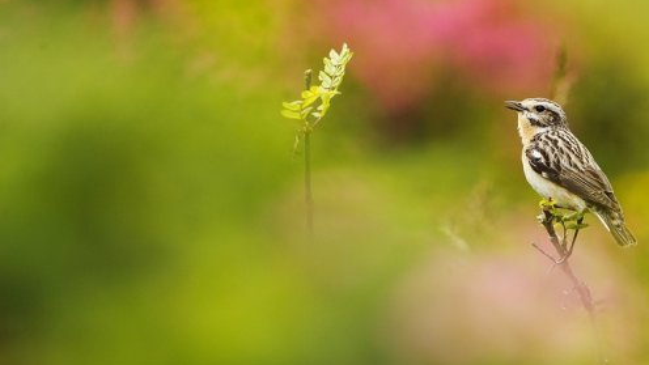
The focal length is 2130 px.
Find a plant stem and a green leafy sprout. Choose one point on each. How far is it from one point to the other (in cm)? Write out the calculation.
Plant stem: at (596, 326), depth: about 119.3 cm
Green leafy sprout: at (315, 113), depth: about 127.7 cm
Offset across the image: about 20.2 cm
Depth offset = 127.7 - 119.3 = 8.4 cm
Distance = sqrt(offset across the image^2 + depth offset^2) = sqrt(20.2^2 + 8.4^2) = 21.9 cm
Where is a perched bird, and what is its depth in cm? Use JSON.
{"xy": [565, 166], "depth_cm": 152.9}
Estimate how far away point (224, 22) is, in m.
1.44
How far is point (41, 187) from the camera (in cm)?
103.2
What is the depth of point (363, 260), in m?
1.05
